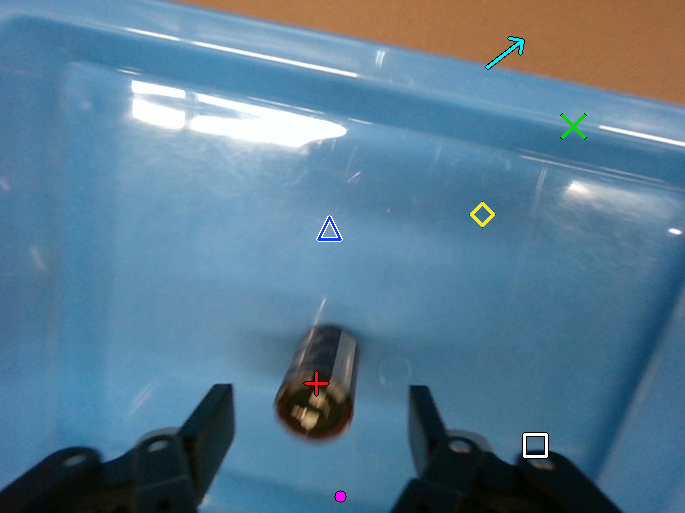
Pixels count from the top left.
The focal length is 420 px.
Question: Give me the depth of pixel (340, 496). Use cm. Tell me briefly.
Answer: I'd estimate 21.9 centimeters.

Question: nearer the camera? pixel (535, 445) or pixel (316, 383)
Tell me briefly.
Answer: That would be pixel (316, 383).

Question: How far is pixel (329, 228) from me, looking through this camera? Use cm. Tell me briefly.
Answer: 18.2 centimeters.

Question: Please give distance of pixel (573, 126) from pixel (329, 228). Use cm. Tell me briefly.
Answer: roughly 10.2 centimeters

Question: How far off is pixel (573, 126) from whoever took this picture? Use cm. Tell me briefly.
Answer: That's 14.9 centimeters.

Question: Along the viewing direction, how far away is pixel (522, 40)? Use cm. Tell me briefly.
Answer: I'd estimate 15.9 centimeters.

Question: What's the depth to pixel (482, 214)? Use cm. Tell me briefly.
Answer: Somewhere near 17.7 centimeters.

